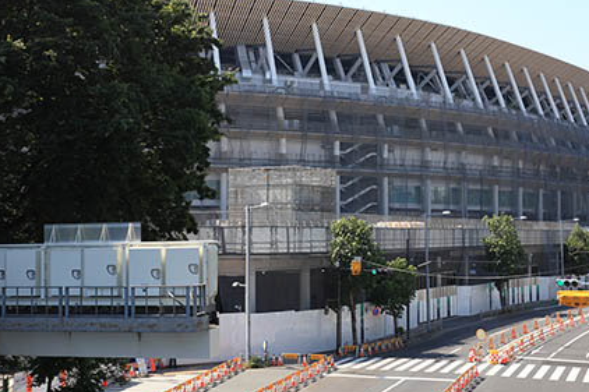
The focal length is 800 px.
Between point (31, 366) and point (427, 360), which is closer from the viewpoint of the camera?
point (31, 366)

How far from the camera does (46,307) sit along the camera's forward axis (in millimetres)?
23087

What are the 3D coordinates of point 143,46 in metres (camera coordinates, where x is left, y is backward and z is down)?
(6.07, -31.93, -5.98)

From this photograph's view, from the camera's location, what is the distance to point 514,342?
62.7 m

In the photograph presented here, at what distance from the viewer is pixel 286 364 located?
176 ft

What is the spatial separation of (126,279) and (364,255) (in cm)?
3732

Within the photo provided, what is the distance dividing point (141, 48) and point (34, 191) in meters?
7.06

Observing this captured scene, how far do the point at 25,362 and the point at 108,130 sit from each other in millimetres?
15395

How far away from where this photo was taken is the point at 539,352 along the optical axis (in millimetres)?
58613

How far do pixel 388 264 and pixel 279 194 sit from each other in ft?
34.8

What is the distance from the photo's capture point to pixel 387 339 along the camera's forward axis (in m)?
64.8

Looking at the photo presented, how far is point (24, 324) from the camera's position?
22.6m

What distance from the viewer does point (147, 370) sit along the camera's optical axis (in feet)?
168

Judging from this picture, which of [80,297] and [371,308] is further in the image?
[371,308]

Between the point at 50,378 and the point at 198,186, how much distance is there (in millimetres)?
11158

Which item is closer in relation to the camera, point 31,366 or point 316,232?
point 31,366

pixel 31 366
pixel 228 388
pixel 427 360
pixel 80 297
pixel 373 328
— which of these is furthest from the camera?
pixel 373 328

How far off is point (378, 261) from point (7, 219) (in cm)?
3404

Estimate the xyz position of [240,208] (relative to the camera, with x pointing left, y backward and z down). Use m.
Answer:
(4.45, -66.45, 1.03)

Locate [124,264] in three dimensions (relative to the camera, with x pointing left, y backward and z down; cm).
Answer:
(482, -2291, 194)

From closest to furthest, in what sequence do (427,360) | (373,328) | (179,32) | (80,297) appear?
(80,297), (179,32), (427,360), (373,328)

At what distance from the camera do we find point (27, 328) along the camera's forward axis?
22.6 m

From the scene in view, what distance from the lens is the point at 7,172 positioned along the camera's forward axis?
29233mm
